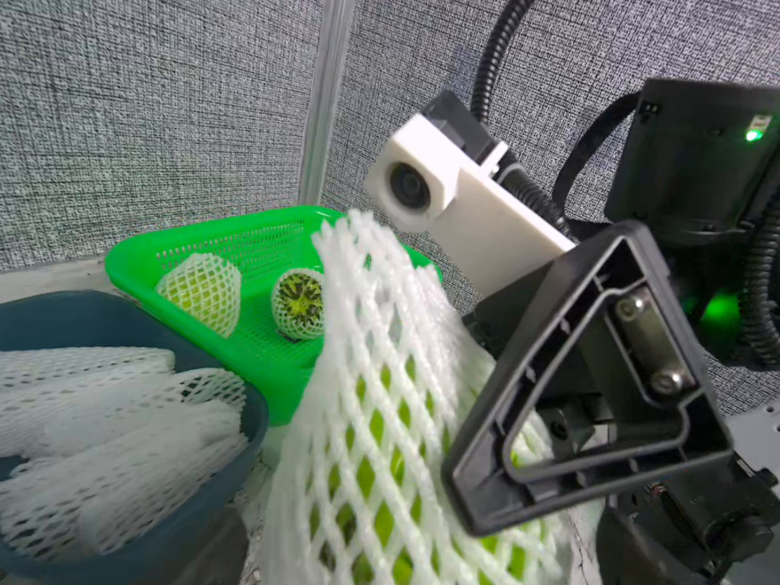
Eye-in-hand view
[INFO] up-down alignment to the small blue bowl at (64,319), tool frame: Down: 6 cm.
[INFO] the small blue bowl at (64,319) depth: 32 cm.
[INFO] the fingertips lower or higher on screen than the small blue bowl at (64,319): Lower.
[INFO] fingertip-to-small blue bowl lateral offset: Left: 31 cm.
